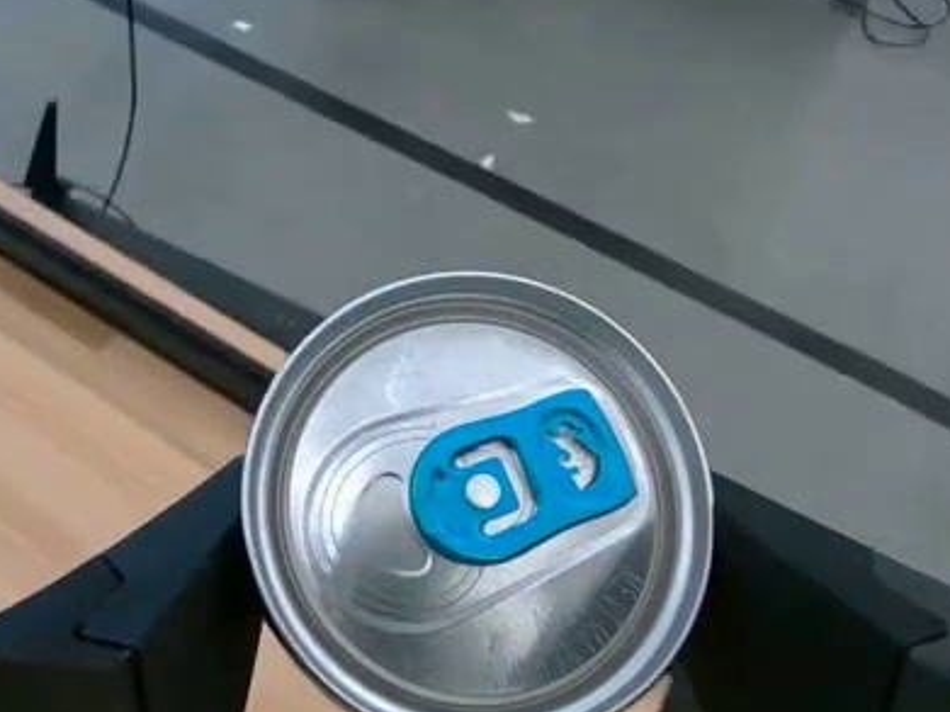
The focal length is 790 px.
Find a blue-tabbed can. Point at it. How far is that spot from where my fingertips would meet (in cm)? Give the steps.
Where the fingertips would meet: at (473, 483), depth ≈ 10.9 cm
Blue-tabbed can: at (472, 511), depth ≈ 8.6 cm
Forward = object depth - fingertip depth = 8.6 - 10.9 = -2.3 cm
Right of the fingertips ≈ -0.2 cm
Down from the fingertips ≈ -0.1 cm
Straight-line distance = √(forward² + right² + down²) = √((-2.3)² + (-0.2)² + (-0.1)²) = 2.3 cm
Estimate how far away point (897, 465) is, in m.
1.45
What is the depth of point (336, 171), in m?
1.71
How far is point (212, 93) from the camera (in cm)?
182.2
